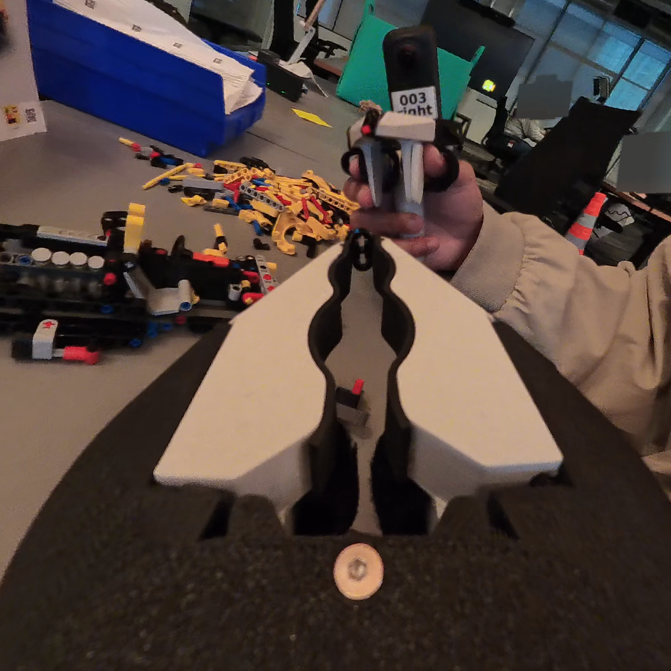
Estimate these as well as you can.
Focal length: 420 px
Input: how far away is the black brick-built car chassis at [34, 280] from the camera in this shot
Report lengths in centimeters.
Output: 24.3
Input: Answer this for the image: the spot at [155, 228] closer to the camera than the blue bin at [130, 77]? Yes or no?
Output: yes
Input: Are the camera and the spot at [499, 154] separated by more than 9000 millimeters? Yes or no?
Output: no
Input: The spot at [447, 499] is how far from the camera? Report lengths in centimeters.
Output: 7.4
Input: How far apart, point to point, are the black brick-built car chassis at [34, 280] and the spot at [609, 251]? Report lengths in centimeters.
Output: 420.2
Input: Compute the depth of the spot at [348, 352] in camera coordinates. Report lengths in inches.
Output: 12.5
